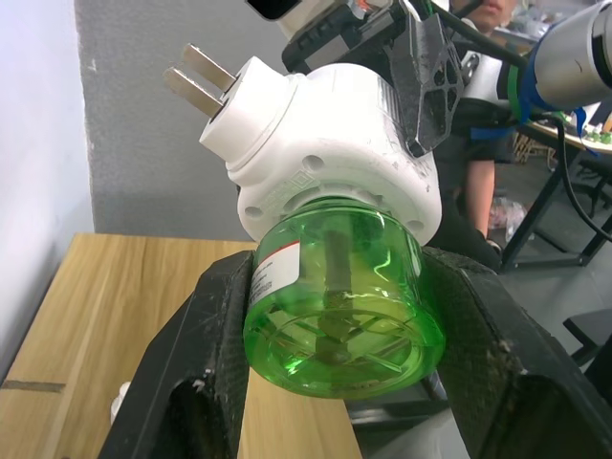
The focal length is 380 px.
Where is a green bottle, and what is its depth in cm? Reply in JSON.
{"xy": [336, 305], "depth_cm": 6.9}
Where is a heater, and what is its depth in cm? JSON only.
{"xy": [325, 143], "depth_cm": 9.0}
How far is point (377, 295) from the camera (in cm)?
6.9
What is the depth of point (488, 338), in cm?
6.2
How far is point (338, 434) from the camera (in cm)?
32.6
